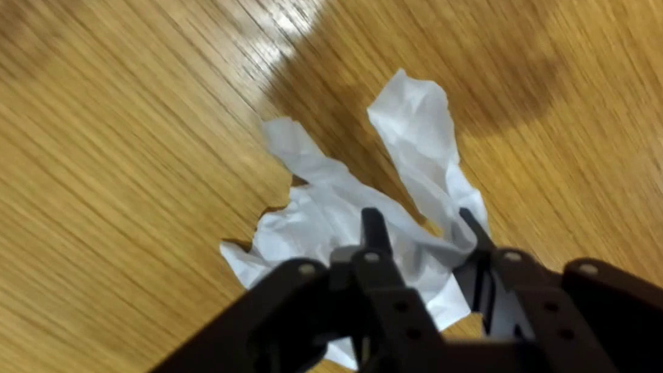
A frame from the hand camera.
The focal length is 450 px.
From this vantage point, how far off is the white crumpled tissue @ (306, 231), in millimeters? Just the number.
255
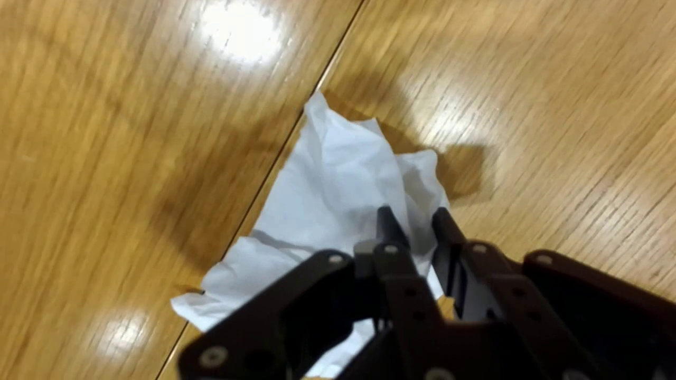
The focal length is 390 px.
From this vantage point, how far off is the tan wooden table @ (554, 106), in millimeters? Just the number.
189
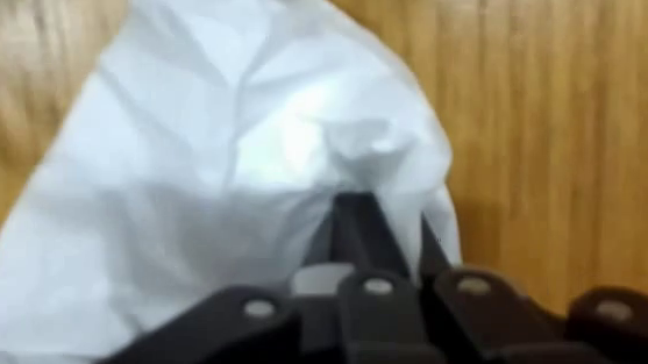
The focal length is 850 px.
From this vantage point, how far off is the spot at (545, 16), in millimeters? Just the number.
171
